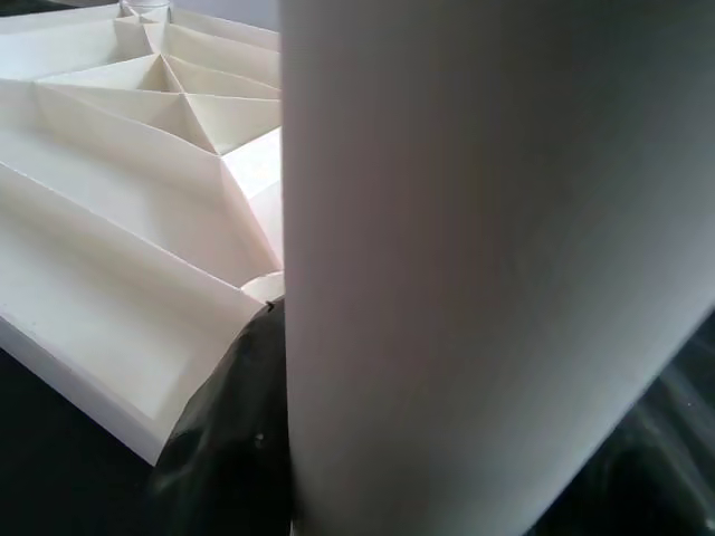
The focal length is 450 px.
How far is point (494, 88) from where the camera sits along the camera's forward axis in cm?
4.2

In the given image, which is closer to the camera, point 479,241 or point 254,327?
point 479,241

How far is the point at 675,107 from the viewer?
4.1 cm

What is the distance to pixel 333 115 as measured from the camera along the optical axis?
0.161 feet

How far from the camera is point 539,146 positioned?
0.044 metres

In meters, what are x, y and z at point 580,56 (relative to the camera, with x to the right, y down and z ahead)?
(0.020, -0.018, 0.040)

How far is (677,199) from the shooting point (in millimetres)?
46

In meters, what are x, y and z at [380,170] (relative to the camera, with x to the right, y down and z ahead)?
(0.002, -0.010, 0.049)

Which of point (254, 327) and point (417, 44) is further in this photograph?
point (254, 327)

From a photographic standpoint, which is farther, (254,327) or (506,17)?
(254,327)

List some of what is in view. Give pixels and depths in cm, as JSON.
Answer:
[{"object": "leg", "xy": [479, 268], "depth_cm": 4.9}]

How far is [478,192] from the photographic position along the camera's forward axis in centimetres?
4.6

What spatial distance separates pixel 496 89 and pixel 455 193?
1.1cm

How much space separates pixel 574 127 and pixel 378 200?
2.1 centimetres

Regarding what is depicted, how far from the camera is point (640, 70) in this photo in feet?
0.133

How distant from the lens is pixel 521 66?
0.040 m

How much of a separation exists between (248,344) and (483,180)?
0.042m
